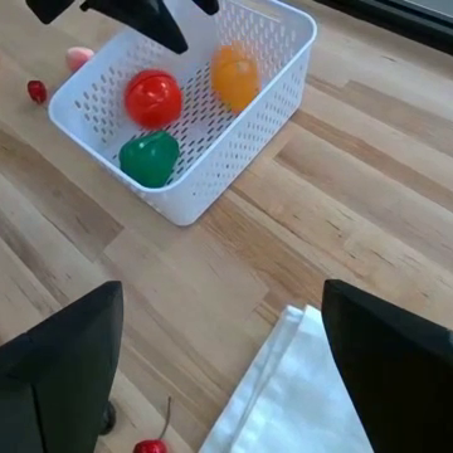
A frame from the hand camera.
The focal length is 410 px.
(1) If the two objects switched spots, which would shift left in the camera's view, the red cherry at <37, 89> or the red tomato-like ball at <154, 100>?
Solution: the red tomato-like ball
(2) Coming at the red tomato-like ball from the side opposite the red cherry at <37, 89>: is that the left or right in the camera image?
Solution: right
